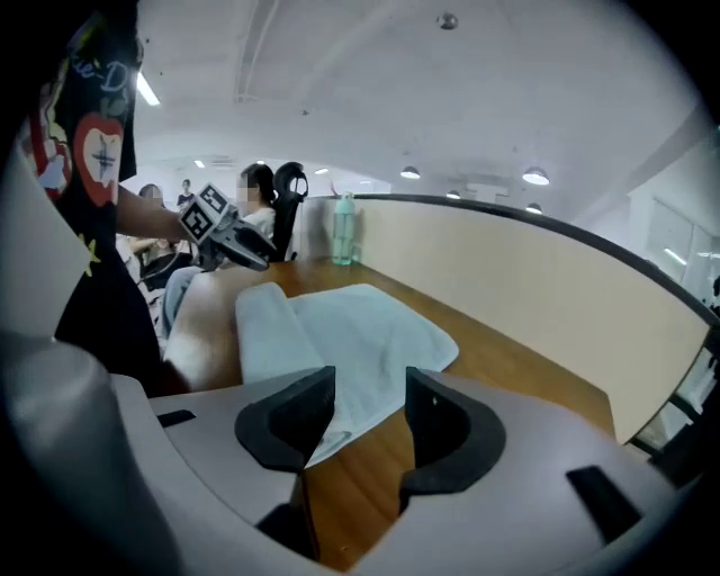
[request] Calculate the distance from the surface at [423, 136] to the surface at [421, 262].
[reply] approximately 4.29 m
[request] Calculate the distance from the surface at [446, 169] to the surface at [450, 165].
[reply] approximately 0.21 m
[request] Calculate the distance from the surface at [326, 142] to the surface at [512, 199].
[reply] approximately 4.88 m
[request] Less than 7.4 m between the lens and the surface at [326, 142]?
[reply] yes
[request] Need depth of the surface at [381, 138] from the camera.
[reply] approximately 3.37 m
